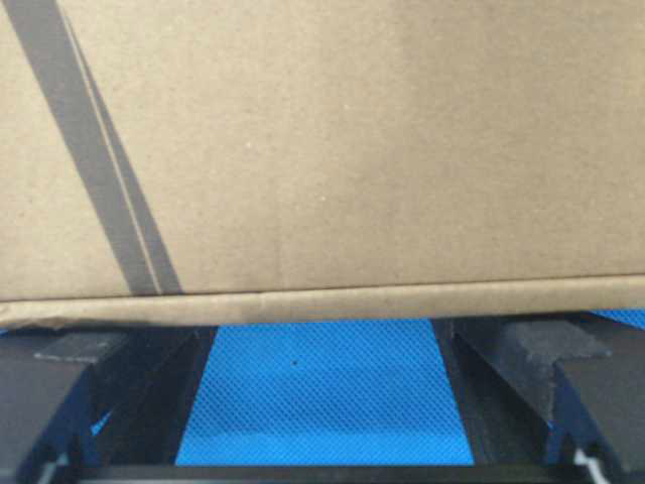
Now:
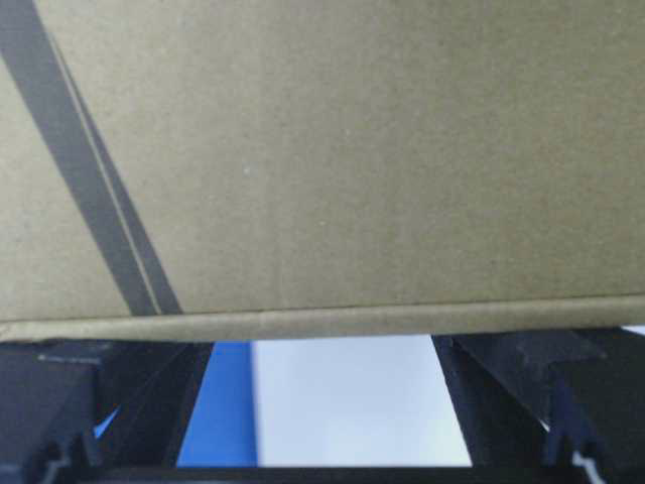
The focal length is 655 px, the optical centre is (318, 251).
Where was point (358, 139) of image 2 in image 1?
moved
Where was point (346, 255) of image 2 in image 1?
moved
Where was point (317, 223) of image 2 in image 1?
moved
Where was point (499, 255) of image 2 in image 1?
moved
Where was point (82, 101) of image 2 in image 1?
moved
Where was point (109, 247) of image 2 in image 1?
moved
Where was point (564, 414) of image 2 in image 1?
on the gripper
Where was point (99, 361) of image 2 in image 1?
on the gripper
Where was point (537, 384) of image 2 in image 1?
on the gripper
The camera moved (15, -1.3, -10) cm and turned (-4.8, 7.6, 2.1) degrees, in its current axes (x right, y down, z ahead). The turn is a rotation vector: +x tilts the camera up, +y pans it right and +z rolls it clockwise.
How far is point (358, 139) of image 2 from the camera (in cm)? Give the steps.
Same point in image 1: it moved, so can't triangulate
Depth by eye ≈ 8.7 cm
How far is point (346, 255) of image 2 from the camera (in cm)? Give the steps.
Same point in image 1: it moved, so can't triangulate
Depth by eye ≈ 9.5 cm
